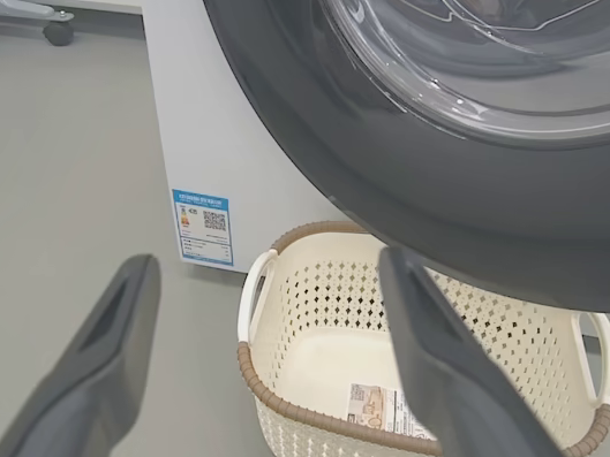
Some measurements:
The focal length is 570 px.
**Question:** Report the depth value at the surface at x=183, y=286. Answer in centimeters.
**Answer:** 67.6

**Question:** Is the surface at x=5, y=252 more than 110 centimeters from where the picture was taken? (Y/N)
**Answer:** N

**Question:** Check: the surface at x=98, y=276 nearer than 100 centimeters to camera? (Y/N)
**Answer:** Y

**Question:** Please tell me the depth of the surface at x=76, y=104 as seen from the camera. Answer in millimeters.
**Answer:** 935

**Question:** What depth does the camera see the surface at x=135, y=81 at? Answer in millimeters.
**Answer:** 991

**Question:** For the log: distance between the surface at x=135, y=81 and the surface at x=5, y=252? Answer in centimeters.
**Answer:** 42.6

